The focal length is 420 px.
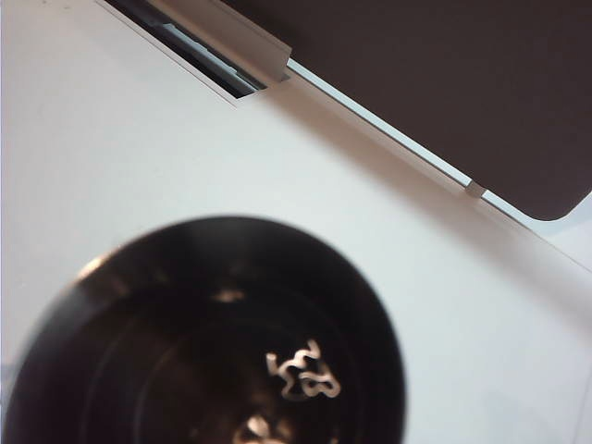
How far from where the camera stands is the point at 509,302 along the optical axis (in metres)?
0.455

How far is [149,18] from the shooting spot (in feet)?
2.173

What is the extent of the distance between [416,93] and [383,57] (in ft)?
0.207

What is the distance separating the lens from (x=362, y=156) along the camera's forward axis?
0.565 metres

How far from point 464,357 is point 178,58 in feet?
1.742

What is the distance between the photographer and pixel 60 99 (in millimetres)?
481

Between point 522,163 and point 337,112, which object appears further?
point 337,112

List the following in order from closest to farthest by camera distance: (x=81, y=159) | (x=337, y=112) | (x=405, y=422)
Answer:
(x=405, y=422) < (x=81, y=159) < (x=337, y=112)

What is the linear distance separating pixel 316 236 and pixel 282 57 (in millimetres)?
306

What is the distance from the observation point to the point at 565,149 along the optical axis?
1.527 ft

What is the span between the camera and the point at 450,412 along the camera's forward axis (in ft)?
1.157

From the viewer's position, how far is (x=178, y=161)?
18.33 inches

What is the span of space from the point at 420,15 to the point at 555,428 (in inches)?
17.49

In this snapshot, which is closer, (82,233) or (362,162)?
(82,233)

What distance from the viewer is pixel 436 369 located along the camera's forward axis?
37.6 cm

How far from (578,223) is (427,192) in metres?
0.235

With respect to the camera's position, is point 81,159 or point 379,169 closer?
point 81,159

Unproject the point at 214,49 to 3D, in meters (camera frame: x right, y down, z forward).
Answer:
(-0.134, -0.264, 0.651)

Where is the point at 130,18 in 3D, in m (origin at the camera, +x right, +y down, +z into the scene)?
(-0.260, -0.307, 0.644)

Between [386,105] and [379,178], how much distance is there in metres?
0.110

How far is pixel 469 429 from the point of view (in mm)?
347

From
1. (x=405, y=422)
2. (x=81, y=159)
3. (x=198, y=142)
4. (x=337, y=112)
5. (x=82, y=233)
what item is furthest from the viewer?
(x=337, y=112)

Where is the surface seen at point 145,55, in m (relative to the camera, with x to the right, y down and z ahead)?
(-0.216, -0.229, 0.587)
